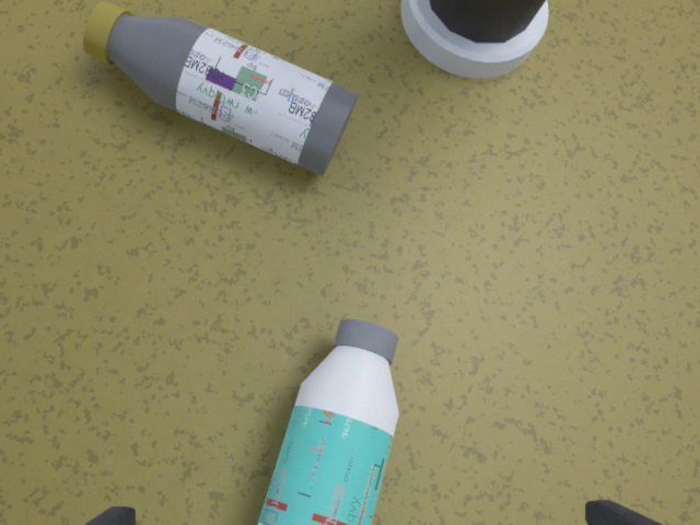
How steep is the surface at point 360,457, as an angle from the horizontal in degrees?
19 deg

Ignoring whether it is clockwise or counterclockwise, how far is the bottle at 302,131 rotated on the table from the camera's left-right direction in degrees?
22 deg

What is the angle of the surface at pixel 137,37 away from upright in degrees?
63 deg

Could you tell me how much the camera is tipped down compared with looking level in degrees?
69 deg

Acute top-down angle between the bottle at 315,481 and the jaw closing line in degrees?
72 deg

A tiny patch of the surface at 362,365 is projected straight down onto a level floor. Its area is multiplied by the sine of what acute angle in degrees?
64 deg

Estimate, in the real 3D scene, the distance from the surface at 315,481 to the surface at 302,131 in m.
0.17 m

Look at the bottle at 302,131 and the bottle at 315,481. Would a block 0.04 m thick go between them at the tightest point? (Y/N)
Y

